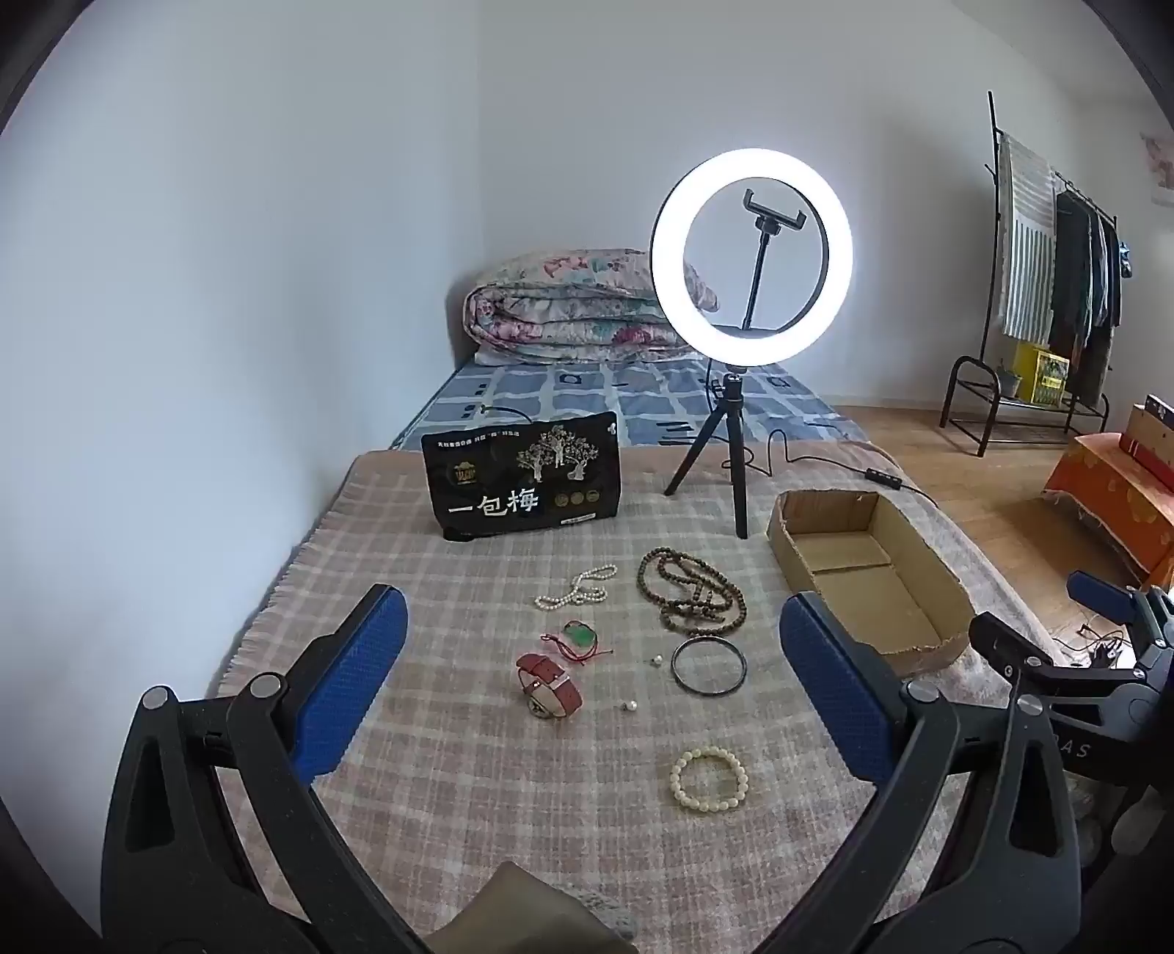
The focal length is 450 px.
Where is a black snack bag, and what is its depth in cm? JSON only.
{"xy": [523, 484], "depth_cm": 55.6}
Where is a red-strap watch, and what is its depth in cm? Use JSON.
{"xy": [549, 685], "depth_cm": 31.8}
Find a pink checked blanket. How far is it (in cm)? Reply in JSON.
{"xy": [456, 793], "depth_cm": 27.0}
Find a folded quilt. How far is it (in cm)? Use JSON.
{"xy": [573, 308], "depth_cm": 127.2}
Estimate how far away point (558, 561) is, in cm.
52.5
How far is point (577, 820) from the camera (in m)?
0.255
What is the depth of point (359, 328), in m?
0.717
